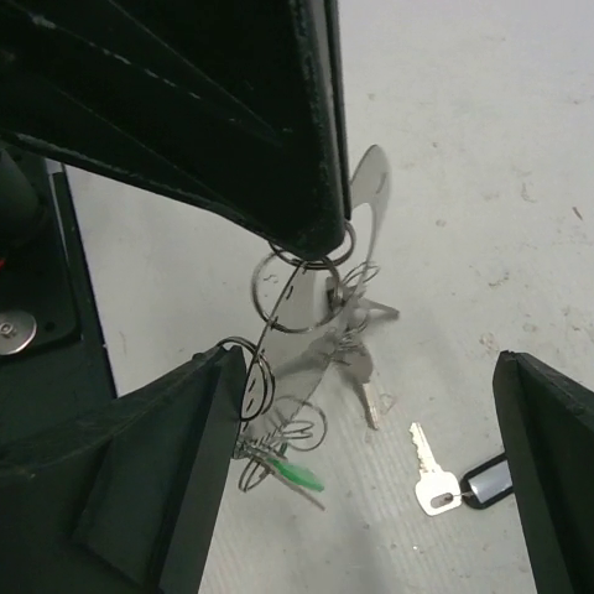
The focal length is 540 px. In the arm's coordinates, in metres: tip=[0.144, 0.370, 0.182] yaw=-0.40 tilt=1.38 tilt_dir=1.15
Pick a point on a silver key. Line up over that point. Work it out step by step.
Silver key: pixel (438, 494)
Going straight down, the gripper lands at: (344, 482)
Error right in the image ≈ 0.054 m
Error up in the image ≈ -0.005 m
Image right, in the arm's axes = (cos(yaw), sin(yaw)) = (cos(-0.40), sin(-0.40)) = (0.921, -0.389)
Image up, in the arm's axes = (-sin(yaw), cos(yaw)) = (0.389, 0.921)
Move = error right × image right + error up × image up = 0.054 × (0.921, -0.389) + (-0.005) × (0.389, 0.921) = (0.048, -0.026) m
Target = tip + move = (0.144, 0.370) + (0.048, -0.026) = (0.192, 0.344) m
Distance to move = √(0.048² + (-0.026)²) = 0.055 m
Lined up before the move (within 0.02 m)? 0.055 ≥ 0.02, so no
